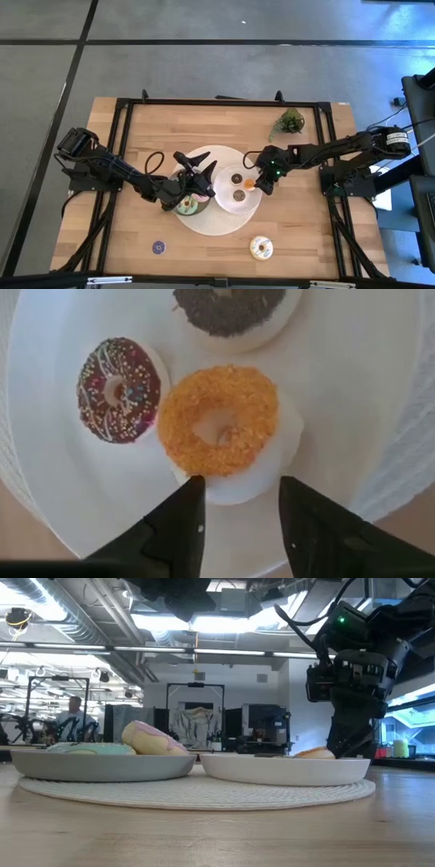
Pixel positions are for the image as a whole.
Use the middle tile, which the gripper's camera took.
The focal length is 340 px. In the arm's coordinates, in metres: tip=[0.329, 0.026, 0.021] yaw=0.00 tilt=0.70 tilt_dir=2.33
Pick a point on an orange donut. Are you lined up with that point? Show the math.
Orange donut: at (219, 420)
Where the gripper would land if lowered vertically: (256, 495)
Gap right in the image ≈ -0.011 m
Gap up in the image ≈ 0.026 m
Image right, in the arm's axes = (cos(yaw), sin(yaw)) = (cos(0.00), sin(0.00)) = (1.000, 0.000)
Image up, in the arm's axes = (-sin(yaw), cos(yaw)) = (0.000, 1.000)
Move = gap right * image right + gap up * image up = -0.011 * (1.000, 0.000) + 0.026 * (0.000, 1.000) = (-0.011, 0.026) m
New position = tip + move = (0.329, 0.026) + (-0.011, 0.026) = (0.318, 0.052) m
Distance to move = sqrt((-0.011)^2 + 0.026^2) = 0.028 m
Lined up (within 0.02 m)? 0.028 >= 0.02, so no
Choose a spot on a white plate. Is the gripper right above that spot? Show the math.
White plate: at (350, 390)
Where the gripper would land if lowered vertically: (256, 495)
Gap right in the image ≈ 0.031 m
Gap up in the image ≈ 0.035 m
Image right, in the arm's axes = (cos(yaw), sin(yaw)) = (cos(0.00), sin(0.00)) = (1.000, 0.000)
Image up, in the arm's axes = (-sin(yaw), cos(yaw)) = (0.000, 1.000)
Move = gap right * image right + gap up * image up = 0.031 * (1.000, 0.000) + 0.035 * (0.000, 1.000) = (0.031, 0.035) m
New position = tip + move = (0.329, 0.026) + (0.031, 0.035) = (0.360, 0.061) m
Distance to move = sqrt(0.031^2 + 0.035^2) = 0.047 m
Lined up (within 0.02 m)? 0.047 >= 0.02, so no
